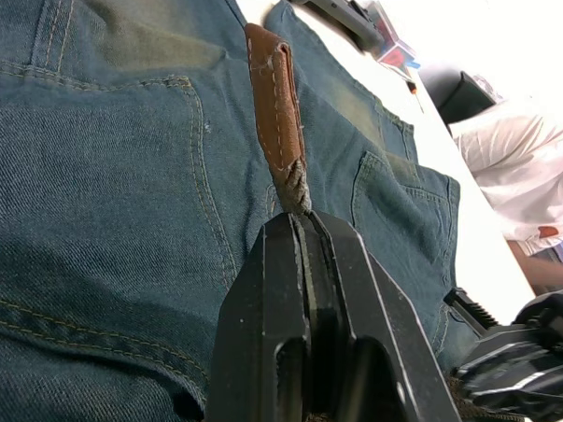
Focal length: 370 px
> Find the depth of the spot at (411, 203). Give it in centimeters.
38.5 centimeters
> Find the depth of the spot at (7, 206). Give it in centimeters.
15.5 centimeters
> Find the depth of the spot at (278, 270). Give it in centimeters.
6.6 centimeters
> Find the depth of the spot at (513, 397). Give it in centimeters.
14.1 centimeters
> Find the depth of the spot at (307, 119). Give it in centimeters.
33.7 centimeters
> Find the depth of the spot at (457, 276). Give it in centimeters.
47.2 centimeters
